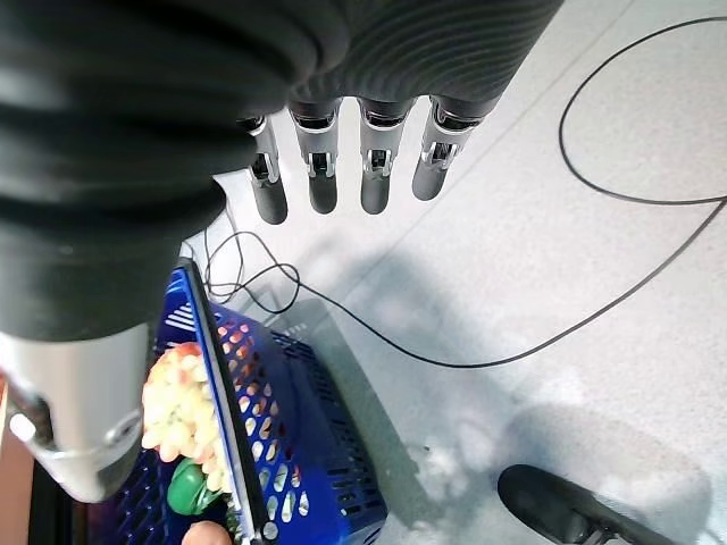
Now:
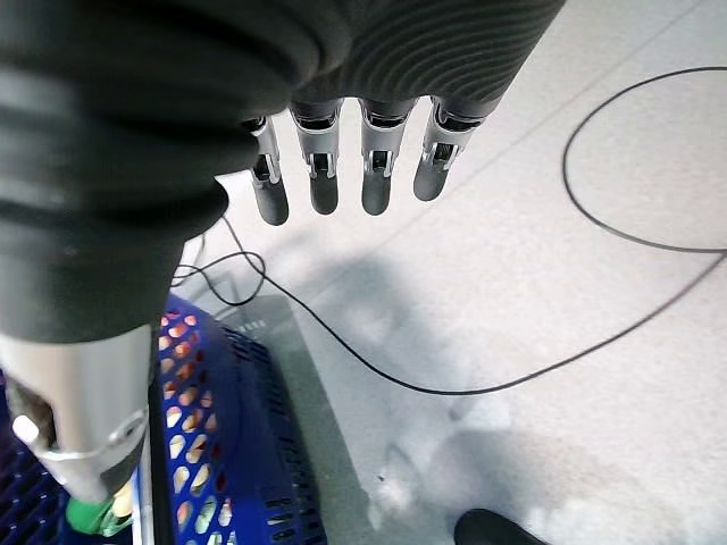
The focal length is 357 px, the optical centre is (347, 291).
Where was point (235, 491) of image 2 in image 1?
[301, 462]
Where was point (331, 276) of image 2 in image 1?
[358, 275]
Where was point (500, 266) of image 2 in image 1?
[511, 243]
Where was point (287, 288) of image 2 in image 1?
[321, 291]
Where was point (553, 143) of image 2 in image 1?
[548, 120]
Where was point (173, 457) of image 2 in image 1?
[249, 434]
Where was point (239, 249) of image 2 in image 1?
[273, 262]
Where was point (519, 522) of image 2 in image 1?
[556, 472]
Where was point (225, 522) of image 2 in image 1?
[296, 484]
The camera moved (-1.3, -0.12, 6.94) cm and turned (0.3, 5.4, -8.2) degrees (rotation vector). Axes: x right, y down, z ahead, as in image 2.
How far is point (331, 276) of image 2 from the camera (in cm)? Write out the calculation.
Same point in image 1: (358, 275)
Lens distortion: small
Corrected for the turn = (358, 275) rotated by (-0.3, -5.4, 8.2) degrees = (326, 276)
Shift in x = 326 - 331 = -5 px, too small to triangulate
Depth ≈ 72.4 cm
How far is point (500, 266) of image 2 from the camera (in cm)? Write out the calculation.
Same point in image 1: (511, 243)
Lens distortion: small
Corrected for the turn = (511, 243) rotated by (-0.3, -5.4, 8.2) degrees = (477, 267)
Shift in x = 477 - 500 = -23 px
Pixels from centre = 477 - 347 = 130 px
Depth = (focal length * move right - pixels from centre * move ahead) / shift = (357 * (-1.3) - 130 * 6.94) / (-23) = (-464.1 - 902.2) / (-23) = -1366.3 / (-23) = 59.4 cm
